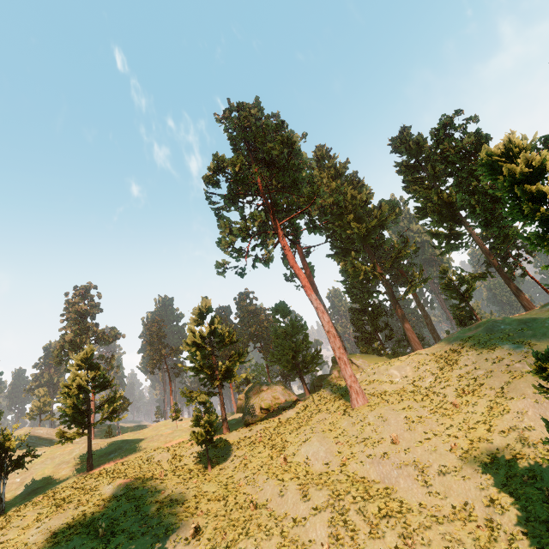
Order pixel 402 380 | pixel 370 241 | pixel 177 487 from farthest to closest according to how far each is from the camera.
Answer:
pixel 370 241 > pixel 402 380 > pixel 177 487

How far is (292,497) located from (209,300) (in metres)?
24.2

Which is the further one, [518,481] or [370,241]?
[370,241]

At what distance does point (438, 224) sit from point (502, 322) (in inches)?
953

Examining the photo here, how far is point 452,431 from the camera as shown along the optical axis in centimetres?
2034

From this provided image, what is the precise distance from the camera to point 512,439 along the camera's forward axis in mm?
17672

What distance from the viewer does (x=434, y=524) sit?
14.6m

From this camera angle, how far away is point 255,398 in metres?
34.4

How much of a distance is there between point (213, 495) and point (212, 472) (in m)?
3.57

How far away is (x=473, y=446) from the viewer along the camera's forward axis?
18406 millimetres

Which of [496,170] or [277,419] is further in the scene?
[277,419]

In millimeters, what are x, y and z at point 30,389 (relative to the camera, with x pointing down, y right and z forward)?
(32645, -69569, 78250)

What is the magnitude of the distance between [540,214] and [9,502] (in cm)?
4865

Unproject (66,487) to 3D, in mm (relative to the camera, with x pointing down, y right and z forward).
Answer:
(20506, -20011, 26406)

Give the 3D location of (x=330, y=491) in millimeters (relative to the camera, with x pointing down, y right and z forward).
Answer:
(13994, 3630, 17734)

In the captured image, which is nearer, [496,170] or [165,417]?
[496,170]

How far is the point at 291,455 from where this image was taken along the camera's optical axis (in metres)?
22.7

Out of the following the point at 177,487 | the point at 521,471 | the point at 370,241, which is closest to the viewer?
the point at 521,471

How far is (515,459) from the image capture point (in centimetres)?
1647

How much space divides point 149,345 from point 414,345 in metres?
58.8

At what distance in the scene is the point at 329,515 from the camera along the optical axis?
53.1 ft

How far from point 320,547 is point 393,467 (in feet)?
22.4

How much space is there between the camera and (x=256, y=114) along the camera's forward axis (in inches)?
1698
